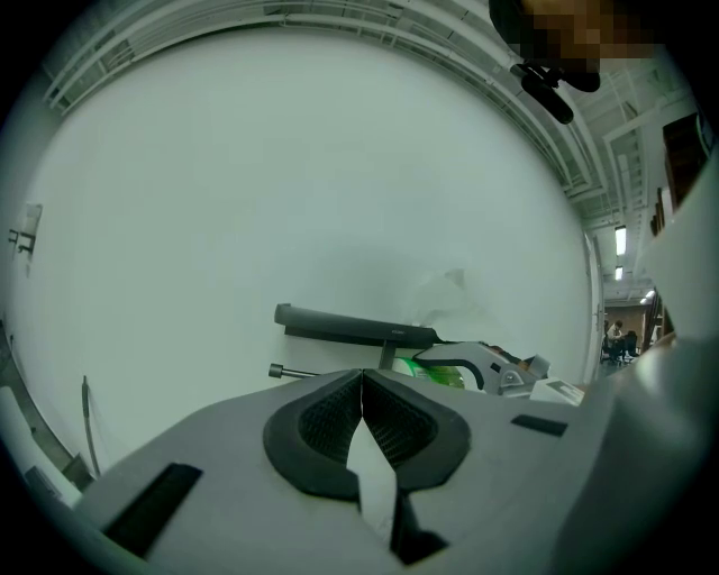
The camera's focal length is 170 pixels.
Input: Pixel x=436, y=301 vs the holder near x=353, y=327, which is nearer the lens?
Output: holder near x=353, y=327
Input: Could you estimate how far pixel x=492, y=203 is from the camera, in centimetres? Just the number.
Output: 39.2
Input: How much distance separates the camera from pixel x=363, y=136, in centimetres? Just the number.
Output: 31.1
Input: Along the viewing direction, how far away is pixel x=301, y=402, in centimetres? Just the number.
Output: 6.3
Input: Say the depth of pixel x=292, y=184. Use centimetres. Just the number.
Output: 26.7
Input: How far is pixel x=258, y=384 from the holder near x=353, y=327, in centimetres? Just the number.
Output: 21.1
